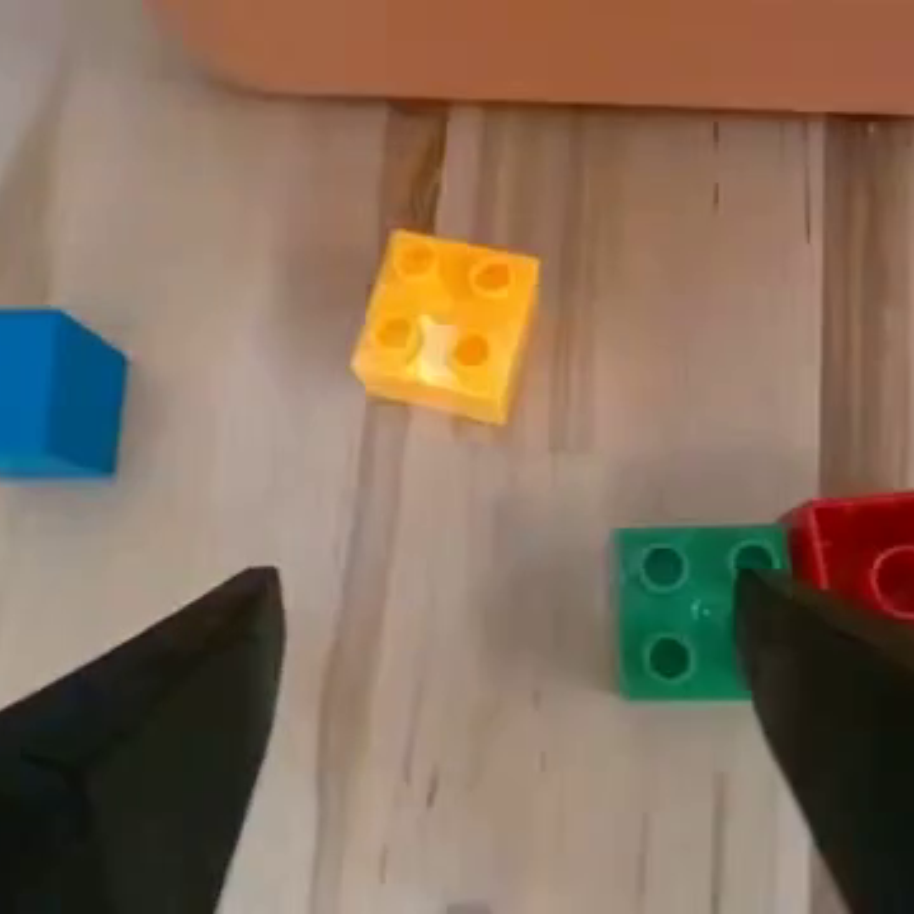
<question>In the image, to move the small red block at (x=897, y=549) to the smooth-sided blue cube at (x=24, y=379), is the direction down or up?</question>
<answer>Up</answer>
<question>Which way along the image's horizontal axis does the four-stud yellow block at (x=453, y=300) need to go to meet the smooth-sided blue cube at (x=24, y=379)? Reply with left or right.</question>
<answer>Left</answer>
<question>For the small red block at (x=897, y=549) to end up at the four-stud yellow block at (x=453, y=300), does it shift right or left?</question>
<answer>Left</answer>
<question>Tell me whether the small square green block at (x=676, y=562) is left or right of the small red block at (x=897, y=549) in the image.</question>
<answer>Left</answer>
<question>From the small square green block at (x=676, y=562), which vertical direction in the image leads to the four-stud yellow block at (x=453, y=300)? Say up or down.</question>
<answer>Up</answer>
